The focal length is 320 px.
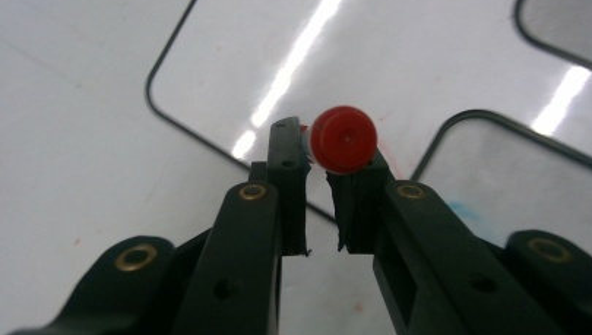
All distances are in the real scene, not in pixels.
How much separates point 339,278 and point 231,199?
0.340 ft

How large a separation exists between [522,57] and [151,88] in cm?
19.8

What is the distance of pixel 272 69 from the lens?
173mm

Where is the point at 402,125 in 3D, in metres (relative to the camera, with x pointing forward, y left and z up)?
(0.157, -0.053, 0.021)

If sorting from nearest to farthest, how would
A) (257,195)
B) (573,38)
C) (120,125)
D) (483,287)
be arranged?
(483,287) → (257,195) → (573,38) → (120,125)

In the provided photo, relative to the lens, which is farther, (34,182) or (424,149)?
(34,182)

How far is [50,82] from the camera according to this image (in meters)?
0.205

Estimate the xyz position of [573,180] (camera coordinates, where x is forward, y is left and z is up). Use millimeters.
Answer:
(144, -128, -6)

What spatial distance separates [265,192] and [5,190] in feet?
0.711

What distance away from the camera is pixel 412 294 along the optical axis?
0.237 ft

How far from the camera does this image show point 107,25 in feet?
0.657

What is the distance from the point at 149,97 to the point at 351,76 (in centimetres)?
11.8

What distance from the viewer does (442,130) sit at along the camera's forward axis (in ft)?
0.505

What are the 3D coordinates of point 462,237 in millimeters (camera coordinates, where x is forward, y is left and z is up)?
(63, -34, -14)

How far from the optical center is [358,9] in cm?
16.7

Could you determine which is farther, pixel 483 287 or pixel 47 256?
pixel 47 256

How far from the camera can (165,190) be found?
182mm

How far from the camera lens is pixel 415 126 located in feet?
0.512

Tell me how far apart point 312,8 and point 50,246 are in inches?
8.23

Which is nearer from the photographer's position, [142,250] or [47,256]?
[142,250]

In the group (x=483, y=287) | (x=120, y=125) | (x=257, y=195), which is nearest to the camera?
(x=483, y=287)

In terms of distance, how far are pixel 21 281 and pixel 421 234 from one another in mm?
240

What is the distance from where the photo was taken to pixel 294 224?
8.7 centimetres
